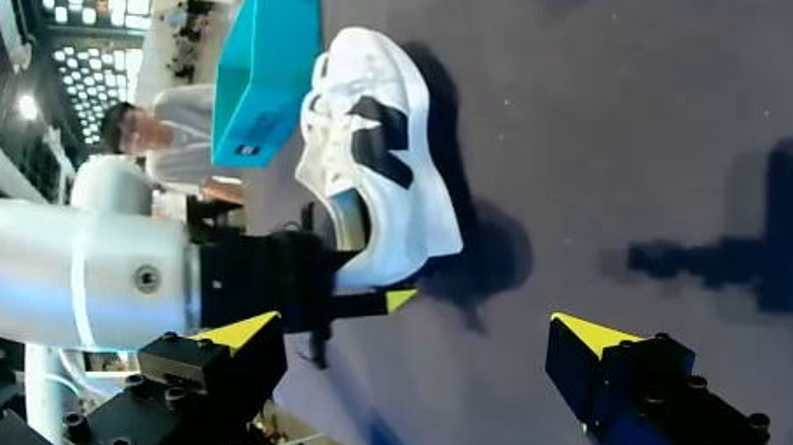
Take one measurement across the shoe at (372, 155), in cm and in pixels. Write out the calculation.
Actual size: about 13.8 cm
Edge pixels: (298, 172), (427, 143)
Size in the image = sqrt((427 - 298)^2 + (172 - 143)^2) = 132 px
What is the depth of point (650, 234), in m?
0.232
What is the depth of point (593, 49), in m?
0.268
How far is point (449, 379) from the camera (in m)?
0.380
